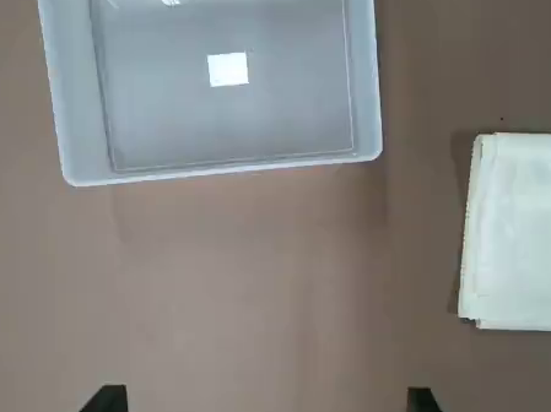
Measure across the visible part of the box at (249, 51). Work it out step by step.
Physical size ≈ 32.5 cm
Endpoints: (47, 64), (376, 43)
Size in pixels = √((376 − 47)² + (64 − 43)²) = 330 px
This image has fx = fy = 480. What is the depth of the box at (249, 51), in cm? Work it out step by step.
Depth = focal length × physical size / size in pixels = 480 × 32.5 / 330 = 47.3 cm
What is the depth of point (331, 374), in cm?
61.2
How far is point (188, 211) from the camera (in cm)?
58.5
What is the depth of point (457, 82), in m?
0.567
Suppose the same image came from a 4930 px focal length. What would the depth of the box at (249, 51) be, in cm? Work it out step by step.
Depth = focal length × physical size / size in pixels = 4930 × 32.5 / 330 = 485.5 cm
